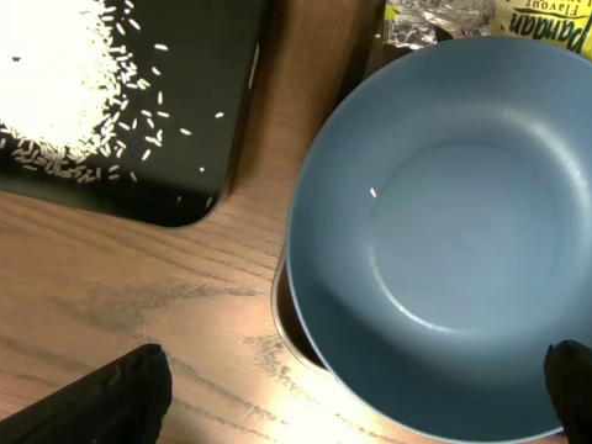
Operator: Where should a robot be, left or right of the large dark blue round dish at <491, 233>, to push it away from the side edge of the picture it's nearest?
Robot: right
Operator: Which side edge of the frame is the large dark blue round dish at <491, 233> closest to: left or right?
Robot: right
